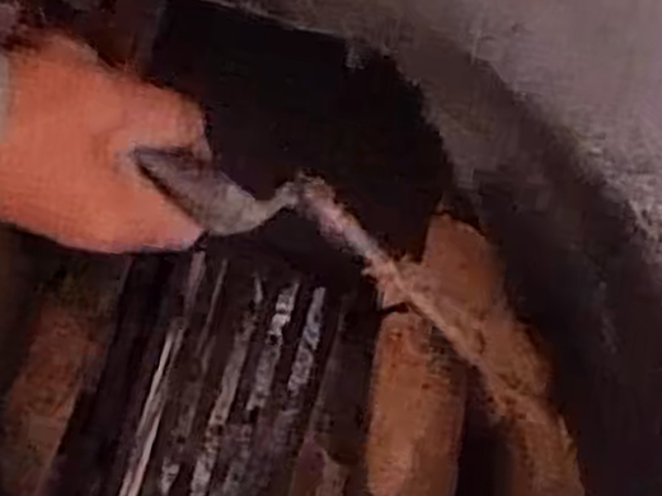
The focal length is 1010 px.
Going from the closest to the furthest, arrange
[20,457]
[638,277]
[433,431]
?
[638,277] < [433,431] < [20,457]

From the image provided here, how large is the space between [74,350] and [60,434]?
0.208ft

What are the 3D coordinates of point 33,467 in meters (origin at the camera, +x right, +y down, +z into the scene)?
(-0.219, 0.161, 0.732)

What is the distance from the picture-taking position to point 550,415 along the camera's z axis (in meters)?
0.469

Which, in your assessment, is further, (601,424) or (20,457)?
(20,457)

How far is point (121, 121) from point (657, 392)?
0.249 metres

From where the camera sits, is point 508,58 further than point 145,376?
No

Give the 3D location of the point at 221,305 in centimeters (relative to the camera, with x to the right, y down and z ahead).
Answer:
(-8.6, 4.5, 79.2)

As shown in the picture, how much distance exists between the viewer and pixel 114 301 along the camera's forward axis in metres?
0.774

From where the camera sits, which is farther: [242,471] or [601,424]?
[242,471]

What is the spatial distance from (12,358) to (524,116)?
1.505ft

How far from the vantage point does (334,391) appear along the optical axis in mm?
739

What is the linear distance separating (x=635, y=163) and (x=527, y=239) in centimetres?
5.8

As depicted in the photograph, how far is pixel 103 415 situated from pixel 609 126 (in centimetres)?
47.8

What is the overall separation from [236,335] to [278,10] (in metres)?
0.351

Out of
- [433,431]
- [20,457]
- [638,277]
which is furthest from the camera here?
[20,457]

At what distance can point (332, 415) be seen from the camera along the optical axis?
73.3 cm

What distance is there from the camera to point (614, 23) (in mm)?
477

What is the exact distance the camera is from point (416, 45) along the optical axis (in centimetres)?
48.9

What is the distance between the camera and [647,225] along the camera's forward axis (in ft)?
1.447

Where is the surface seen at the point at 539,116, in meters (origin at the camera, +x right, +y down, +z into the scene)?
(0.093, -0.059, 0.456)

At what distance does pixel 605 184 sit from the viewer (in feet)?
1.462

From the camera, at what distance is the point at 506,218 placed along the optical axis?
47.8 cm
